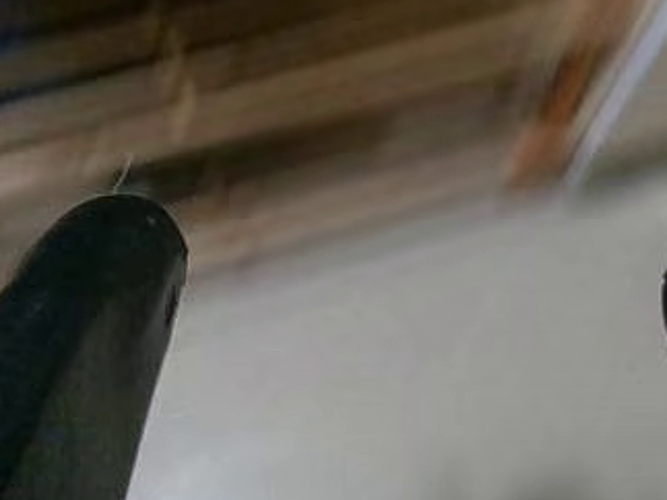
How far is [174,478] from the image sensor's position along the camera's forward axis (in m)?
0.716

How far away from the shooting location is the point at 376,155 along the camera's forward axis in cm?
79.6

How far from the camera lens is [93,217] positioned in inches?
3.53

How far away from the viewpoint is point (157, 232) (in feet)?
0.310

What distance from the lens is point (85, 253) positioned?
82 mm

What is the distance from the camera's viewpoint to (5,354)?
0.067 meters

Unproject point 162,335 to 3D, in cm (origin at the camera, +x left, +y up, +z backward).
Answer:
(1.9, -1.0, -9.7)

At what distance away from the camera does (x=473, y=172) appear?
0.802 meters

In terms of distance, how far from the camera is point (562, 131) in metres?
0.748

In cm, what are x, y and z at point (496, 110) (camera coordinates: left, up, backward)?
(-15.1, 12.9, -76.4)

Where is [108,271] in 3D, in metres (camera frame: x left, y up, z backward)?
(0.021, -0.002, -0.080)

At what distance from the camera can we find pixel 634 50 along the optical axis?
23.13 inches
